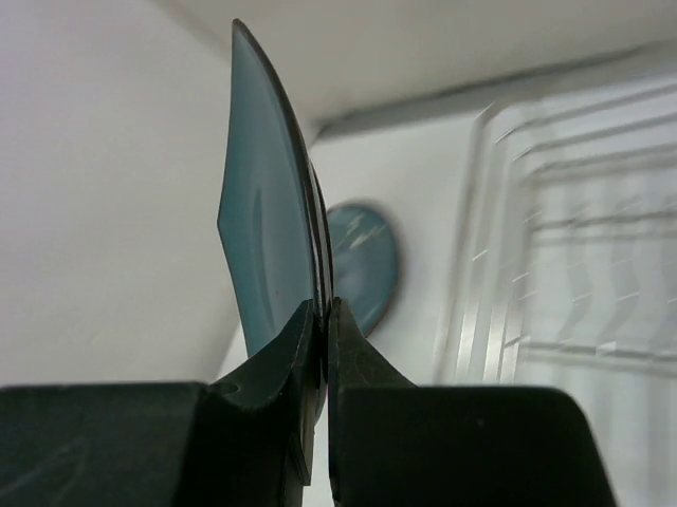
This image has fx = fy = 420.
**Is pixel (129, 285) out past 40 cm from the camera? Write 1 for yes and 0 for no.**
1

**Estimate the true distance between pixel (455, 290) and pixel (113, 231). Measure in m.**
0.462 m

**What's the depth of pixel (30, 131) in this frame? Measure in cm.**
50.5 cm

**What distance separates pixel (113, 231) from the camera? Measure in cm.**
57.6 cm

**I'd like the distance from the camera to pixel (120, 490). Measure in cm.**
2.9 cm

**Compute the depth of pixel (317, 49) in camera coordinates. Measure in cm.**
54.2 cm

